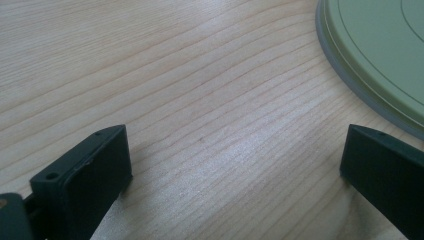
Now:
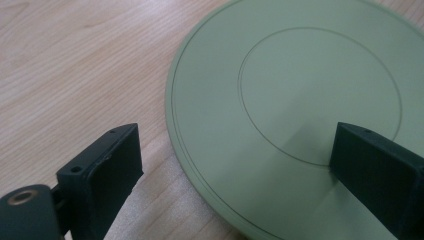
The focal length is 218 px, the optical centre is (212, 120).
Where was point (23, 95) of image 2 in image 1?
out of view
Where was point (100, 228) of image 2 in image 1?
on the gripper
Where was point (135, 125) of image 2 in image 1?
on the gripper
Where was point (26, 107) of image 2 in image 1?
out of view
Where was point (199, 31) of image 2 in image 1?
out of view
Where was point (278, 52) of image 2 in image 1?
out of view
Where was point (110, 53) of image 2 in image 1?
out of view
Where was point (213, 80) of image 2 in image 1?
out of view
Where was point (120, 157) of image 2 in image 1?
on the gripper
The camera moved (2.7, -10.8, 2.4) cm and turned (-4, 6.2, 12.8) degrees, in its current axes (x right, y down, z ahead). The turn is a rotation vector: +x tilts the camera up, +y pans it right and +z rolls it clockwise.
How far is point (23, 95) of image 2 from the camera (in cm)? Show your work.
Same point in image 1: out of view, so can't triangulate
Estimated depth ≈ 12.9 cm
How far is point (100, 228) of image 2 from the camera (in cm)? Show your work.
Same point in image 1: it moves with the camera, so can't triangulate
Estimated depth ≈ 6.3 cm
